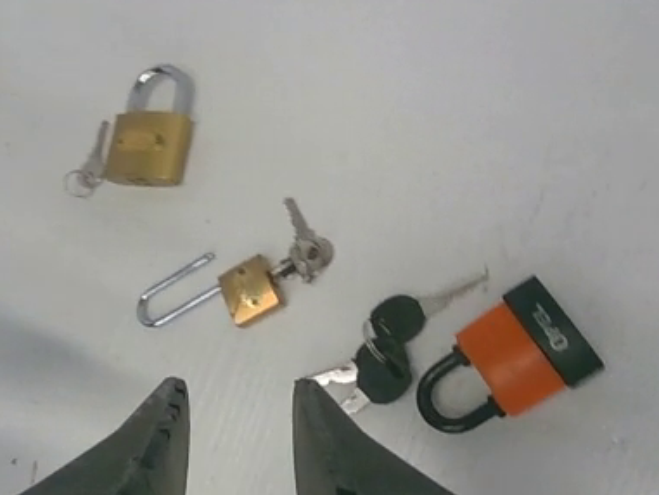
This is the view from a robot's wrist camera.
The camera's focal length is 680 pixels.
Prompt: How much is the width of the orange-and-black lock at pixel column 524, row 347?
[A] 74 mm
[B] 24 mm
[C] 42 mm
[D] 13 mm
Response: C

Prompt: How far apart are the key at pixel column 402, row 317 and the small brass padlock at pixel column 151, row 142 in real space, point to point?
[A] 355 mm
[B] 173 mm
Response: B

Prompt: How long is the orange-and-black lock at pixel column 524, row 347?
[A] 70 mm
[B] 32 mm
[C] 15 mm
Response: A

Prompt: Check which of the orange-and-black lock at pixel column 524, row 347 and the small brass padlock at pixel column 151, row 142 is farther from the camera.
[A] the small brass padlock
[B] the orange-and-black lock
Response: A

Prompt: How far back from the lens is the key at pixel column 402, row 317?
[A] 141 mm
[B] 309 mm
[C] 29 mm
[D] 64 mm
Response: B

